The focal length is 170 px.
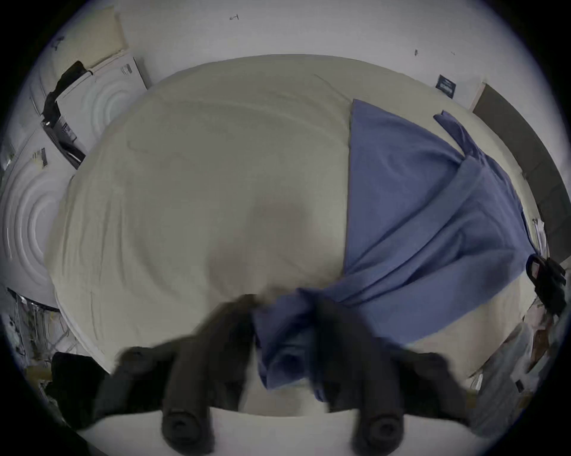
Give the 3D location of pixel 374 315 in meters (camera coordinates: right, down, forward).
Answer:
(0.076, 0.074, 0.119)

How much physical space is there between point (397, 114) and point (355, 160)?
0.189 m

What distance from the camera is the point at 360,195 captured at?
14.5cm

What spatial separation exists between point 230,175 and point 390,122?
0.248 meters

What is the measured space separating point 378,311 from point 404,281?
0.118 feet

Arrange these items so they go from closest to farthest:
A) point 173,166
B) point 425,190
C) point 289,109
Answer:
point 425,190
point 173,166
point 289,109

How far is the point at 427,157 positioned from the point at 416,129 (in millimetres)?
74

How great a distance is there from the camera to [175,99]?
0.284 m

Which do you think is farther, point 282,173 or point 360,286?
point 282,173

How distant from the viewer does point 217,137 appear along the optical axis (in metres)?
0.182

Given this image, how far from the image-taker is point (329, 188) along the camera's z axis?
0.144 m

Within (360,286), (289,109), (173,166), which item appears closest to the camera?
(360,286)

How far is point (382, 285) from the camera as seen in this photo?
121 mm

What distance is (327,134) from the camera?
0.175 meters

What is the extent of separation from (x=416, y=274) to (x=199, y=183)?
0.747ft

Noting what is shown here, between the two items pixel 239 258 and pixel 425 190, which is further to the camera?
pixel 425 190

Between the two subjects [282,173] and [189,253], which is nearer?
[189,253]

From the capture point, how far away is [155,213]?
14.0 centimetres

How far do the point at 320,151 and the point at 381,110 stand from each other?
7.15 inches

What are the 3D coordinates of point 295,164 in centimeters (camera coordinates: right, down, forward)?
(1.0, -6.3, 15.6)

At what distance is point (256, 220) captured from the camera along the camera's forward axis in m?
0.133

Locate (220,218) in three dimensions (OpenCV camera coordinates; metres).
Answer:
(-0.055, -0.009, 0.135)

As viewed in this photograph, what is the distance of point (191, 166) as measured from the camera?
0.536 ft
